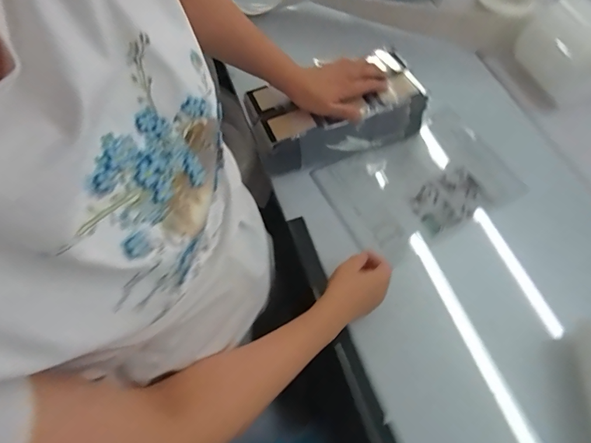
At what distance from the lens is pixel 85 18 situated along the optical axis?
19.0 cm

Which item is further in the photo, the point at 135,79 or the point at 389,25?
the point at 389,25

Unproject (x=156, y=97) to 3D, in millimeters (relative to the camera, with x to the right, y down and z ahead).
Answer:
(-79, -72, 240)

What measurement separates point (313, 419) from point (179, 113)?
0.72 m

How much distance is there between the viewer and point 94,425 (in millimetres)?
274

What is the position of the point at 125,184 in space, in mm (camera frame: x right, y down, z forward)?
(-90, -20, 223)

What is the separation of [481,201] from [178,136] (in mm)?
546

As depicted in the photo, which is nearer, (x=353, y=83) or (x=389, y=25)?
(x=353, y=83)

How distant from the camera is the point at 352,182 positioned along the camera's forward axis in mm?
683

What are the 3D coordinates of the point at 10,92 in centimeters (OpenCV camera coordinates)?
(-11.2, -5.1, 17.0)

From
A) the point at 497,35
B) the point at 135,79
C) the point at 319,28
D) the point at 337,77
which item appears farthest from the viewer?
the point at 319,28

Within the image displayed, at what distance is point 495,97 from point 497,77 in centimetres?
4.8

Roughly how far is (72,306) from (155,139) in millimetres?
102

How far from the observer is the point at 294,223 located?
646mm

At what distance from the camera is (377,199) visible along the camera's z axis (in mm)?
666

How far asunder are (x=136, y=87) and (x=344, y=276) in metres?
0.34

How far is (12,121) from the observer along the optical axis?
17.0 cm

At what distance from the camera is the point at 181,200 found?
264 mm

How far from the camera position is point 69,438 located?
0.26 meters

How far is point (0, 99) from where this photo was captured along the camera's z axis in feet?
0.55

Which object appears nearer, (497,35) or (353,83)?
(353,83)

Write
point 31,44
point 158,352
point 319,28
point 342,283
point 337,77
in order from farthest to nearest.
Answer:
point 319,28 > point 337,77 > point 342,283 > point 158,352 > point 31,44

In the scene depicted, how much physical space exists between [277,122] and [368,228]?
22.3 cm
